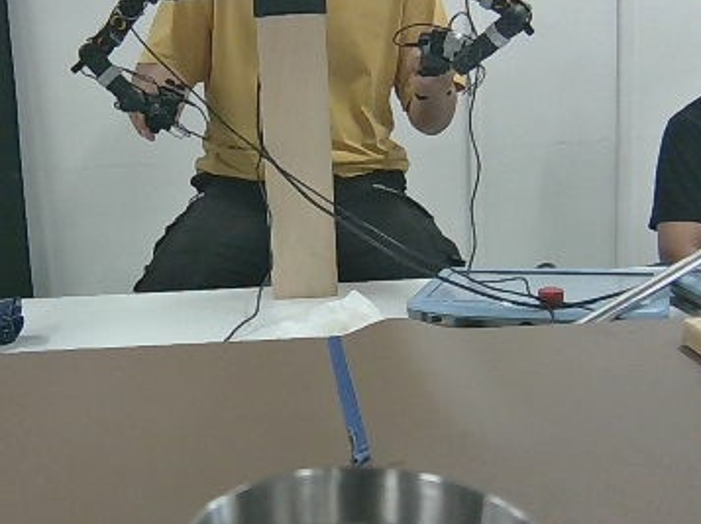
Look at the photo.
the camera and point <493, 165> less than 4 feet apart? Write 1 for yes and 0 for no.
0
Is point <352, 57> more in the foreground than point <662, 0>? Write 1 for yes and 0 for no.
1
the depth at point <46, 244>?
around 8.3 feet
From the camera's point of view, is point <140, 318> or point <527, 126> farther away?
point <527, 126>
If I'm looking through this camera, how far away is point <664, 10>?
around 8.5 feet
